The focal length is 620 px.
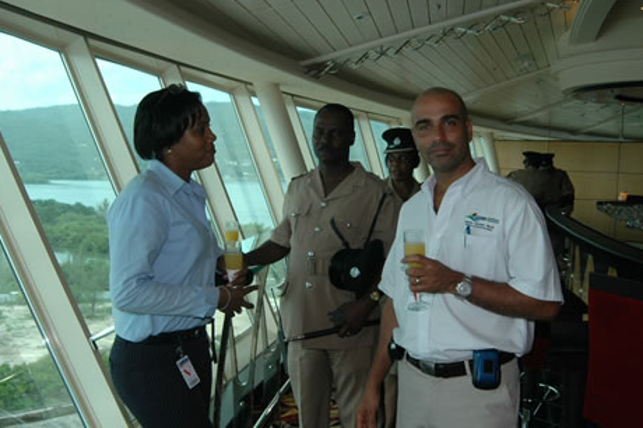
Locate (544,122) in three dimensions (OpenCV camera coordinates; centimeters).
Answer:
(609, -250, 1668)

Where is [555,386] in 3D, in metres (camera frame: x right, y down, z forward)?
(1.79, 1.32, 4.62)

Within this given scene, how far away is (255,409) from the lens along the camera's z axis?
4163 mm

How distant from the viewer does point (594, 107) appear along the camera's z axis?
1276 centimetres

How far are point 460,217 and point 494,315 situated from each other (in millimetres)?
331

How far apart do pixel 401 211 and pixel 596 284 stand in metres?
0.96

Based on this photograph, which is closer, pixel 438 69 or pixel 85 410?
pixel 85 410

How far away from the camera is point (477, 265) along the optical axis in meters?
1.98

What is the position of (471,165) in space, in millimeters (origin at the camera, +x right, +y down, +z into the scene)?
(504, -162, 2060)

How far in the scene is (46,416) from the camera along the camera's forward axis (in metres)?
3.52

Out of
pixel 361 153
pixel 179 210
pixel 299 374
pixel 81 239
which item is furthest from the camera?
pixel 361 153

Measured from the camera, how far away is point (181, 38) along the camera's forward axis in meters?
5.38

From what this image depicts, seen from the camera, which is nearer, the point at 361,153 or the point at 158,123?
the point at 158,123

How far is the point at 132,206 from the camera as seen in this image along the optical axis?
2021 mm

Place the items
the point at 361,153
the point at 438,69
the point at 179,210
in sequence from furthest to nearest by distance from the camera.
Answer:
1. the point at 361,153
2. the point at 438,69
3. the point at 179,210

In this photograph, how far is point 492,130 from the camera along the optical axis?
19.8 m

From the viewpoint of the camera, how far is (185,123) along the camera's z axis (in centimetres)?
223

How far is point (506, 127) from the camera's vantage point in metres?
18.7

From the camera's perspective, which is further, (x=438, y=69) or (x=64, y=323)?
(x=438, y=69)

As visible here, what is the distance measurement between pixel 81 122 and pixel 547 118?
45.8 ft

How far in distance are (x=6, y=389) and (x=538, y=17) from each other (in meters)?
7.05

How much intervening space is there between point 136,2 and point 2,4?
2.60ft

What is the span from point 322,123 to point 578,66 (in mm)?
7189
